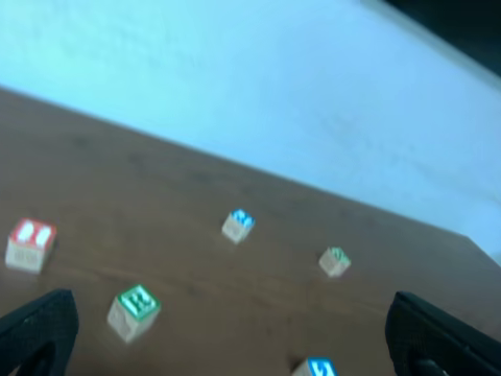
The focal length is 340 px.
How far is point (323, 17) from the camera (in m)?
0.60
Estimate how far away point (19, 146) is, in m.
0.43
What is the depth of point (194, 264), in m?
0.40
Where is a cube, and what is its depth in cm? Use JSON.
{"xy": [137, 307], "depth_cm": 28.7}
